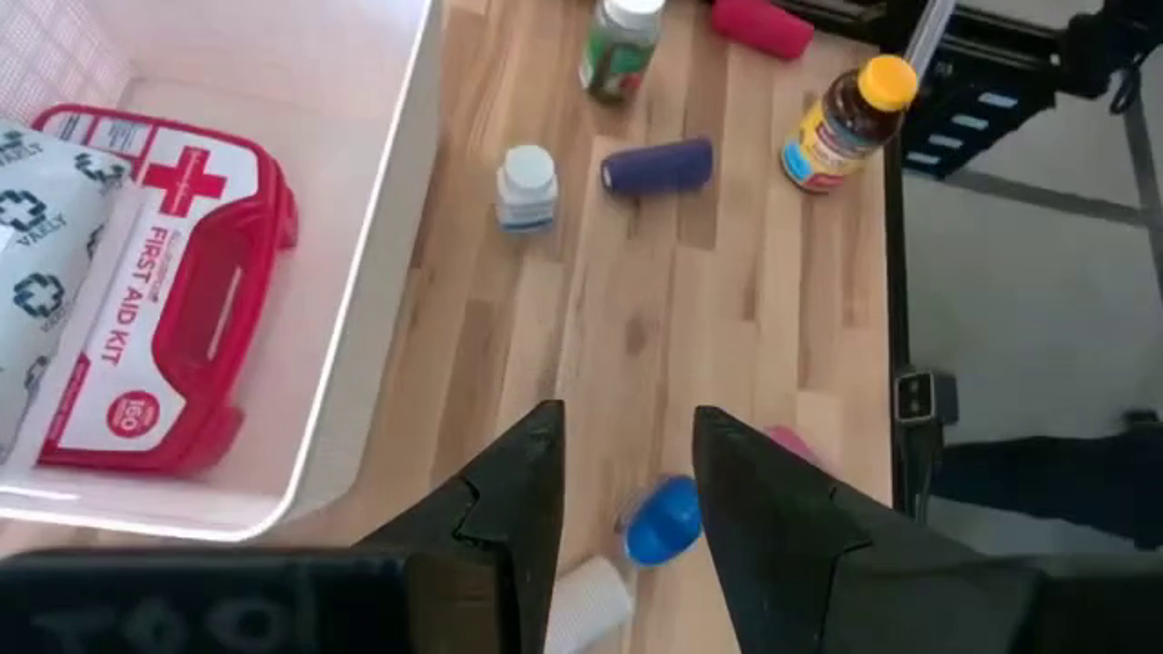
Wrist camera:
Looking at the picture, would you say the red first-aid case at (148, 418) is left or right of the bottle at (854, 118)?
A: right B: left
B: left
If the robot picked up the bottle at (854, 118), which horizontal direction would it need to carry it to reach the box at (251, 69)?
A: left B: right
A: left
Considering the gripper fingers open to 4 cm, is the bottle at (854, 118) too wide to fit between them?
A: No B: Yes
B: Yes
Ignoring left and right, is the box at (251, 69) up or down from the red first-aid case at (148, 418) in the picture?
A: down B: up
B: up
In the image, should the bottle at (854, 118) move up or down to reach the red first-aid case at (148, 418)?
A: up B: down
B: down
